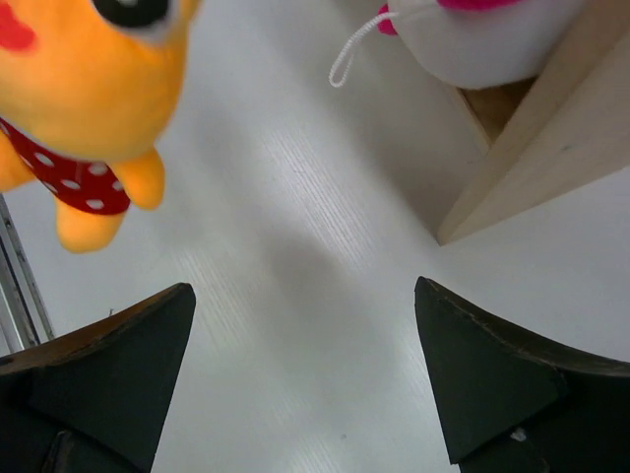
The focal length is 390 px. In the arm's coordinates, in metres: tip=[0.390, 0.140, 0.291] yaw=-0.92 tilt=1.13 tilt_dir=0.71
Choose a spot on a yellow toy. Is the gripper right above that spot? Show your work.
Yellow toy: pixel (93, 68)
Going straight down, the gripper lands at: (346, 321)
Gap right in the image ≈ -0.070 m
Gap up in the image ≈ 0.078 m
Image right, in the arm's axes = (cos(yaw), sin(yaw)) = (cos(-0.92), sin(-0.92)) = (0.606, -0.796)
Image up, in the arm's axes = (-sin(yaw), cos(yaw)) = (0.796, 0.606)
Move = gap right × image right + gap up × image up = -0.070 × (0.606, -0.796) + 0.078 × (0.796, 0.606) = (0.020, 0.103) m
Target = tip + move = (0.390, 0.140) + (0.020, 0.103) = (0.410, 0.243) m
Distance to move = √(0.020² + 0.103²) = 0.105 m
Lined up (within 0.02 m)? 0.105 ≥ 0.02, so no
